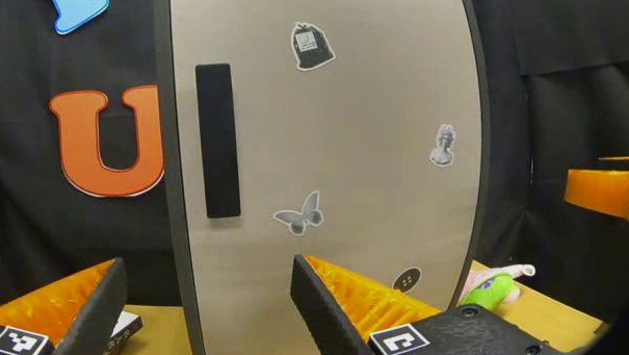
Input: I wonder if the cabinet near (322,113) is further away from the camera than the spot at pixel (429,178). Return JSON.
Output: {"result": false}
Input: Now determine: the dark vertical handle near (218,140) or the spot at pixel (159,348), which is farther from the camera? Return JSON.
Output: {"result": "spot at pixel (159,348)"}
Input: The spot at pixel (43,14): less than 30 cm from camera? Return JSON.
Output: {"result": false}
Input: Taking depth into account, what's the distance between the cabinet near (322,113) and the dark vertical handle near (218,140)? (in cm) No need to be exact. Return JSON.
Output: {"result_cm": 10}
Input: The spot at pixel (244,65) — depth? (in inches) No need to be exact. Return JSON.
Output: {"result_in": 11}
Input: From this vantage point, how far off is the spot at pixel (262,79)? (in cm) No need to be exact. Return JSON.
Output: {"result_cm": 28}
